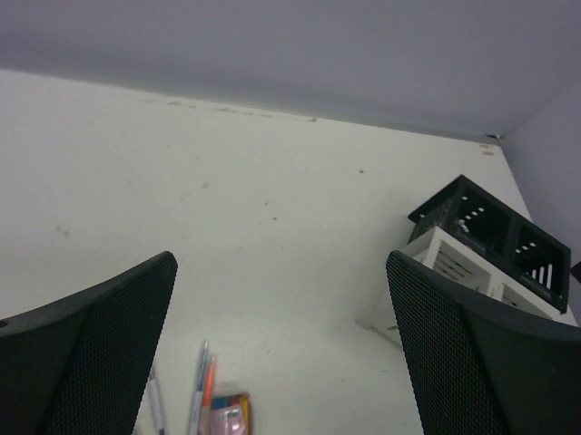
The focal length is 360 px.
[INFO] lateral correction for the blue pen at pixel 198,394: left by 3.8 inches
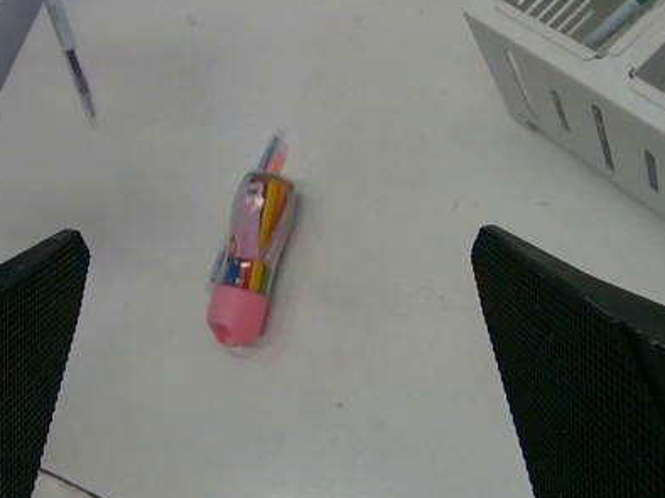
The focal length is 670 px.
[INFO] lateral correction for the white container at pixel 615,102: right by 6.3 inches
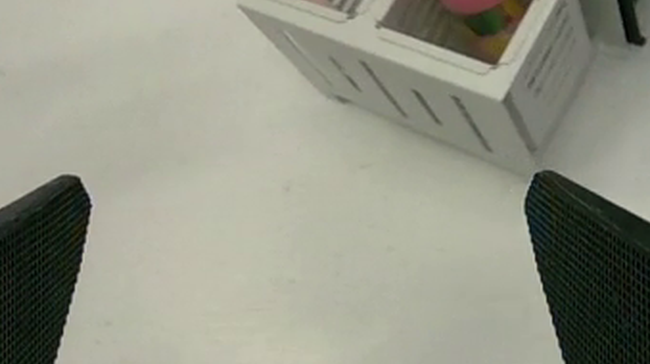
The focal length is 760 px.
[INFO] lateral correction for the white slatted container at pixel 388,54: right by 1.6 inches
